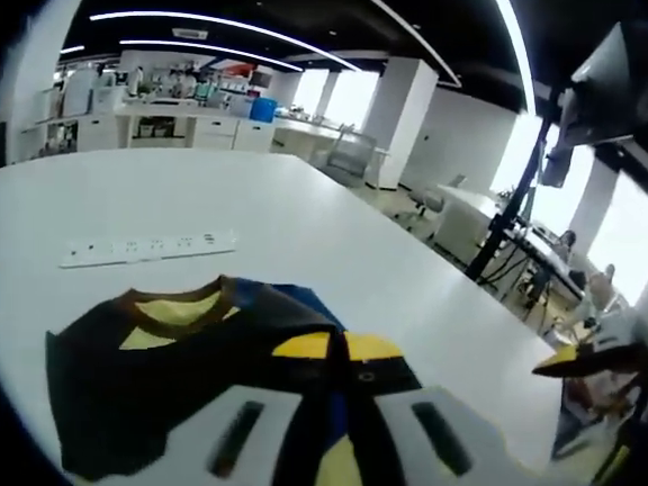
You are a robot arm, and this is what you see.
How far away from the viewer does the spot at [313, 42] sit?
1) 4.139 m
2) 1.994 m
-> 1
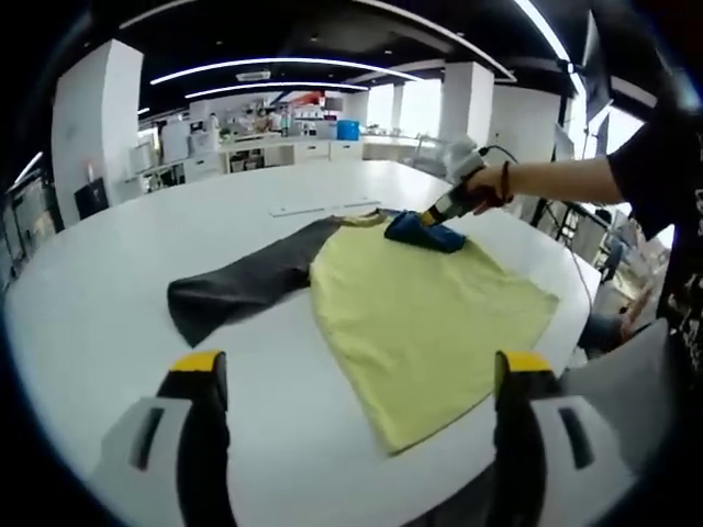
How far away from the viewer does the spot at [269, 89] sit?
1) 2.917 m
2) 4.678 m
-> 2
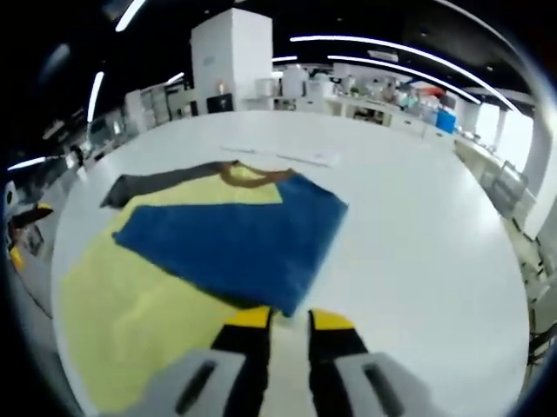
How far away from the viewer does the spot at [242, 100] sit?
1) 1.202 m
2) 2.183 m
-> 2
